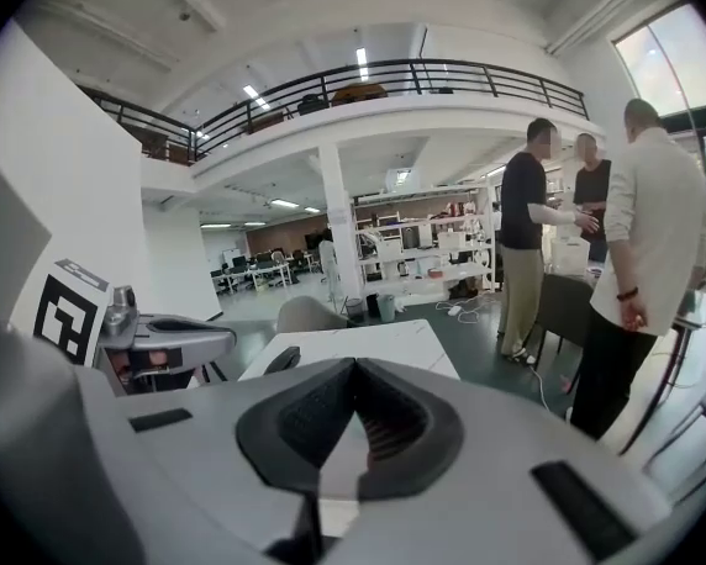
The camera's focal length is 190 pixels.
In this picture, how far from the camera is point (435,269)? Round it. 2.6 m
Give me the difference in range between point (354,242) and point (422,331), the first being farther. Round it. 1.8 m
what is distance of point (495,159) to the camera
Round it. 2.9 m
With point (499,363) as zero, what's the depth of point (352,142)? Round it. 0.8 m
